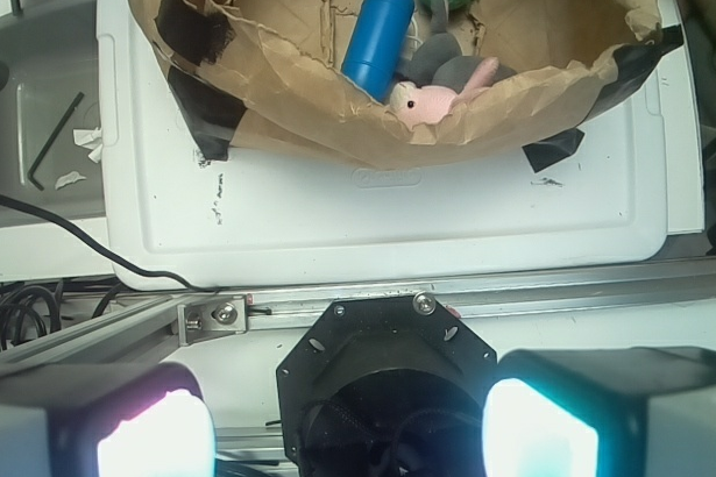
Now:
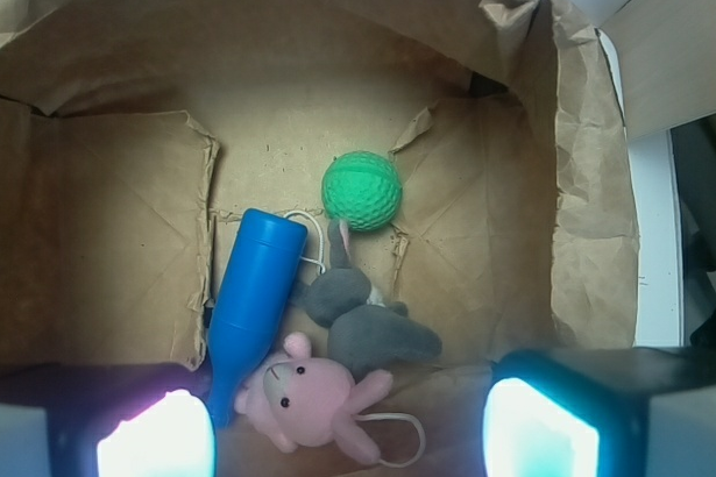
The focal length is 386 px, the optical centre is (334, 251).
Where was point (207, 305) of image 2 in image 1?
[332, 68]
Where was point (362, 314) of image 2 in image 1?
[459, 56]
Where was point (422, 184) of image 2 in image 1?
out of view
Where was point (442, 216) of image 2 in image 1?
[511, 13]
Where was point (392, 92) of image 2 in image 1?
out of view
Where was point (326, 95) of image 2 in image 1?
out of view
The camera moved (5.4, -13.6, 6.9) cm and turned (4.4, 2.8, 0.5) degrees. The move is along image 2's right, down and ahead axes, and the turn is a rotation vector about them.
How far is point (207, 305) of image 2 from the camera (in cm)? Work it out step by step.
Match in image 1: (332, 68)
Lens distortion: small
With the camera's turn undone = (332, 68) rotated by (-4.4, -2.8, -0.5) degrees = (312, 103)
Shift in y = 103 − 305 = -202 px
Pixels from centre = 103 − 251 = -148 px
Depth = (focal length × move down − pixels from centre × move ahead) / shift = (386 × (-13.6) − (-148) × 6.9) / (-202) = (-5249.6 − (-1021.2)) / (-202) = -4228.4 / (-202) = 20.9 cm
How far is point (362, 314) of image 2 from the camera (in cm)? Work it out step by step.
Match in image 1: (459, 56)
Lens distortion: small
With the camera's turn undone = (459, 56) rotated by (-4.4, -2.8, -0.5) degrees = (433, 93)
Shift in y = 93 − 314 = -221 px
Pixels from centre = 93 − 251 = -158 px
Depth = (focal length × move down − pixels from centre × move ahead) / shift = (386 × (-13.6) − (-158) × 6.9) / (-221) = (-5249.6 − (-1090.2)) / (-221) = -4159.4 / (-221) = 18.8 cm
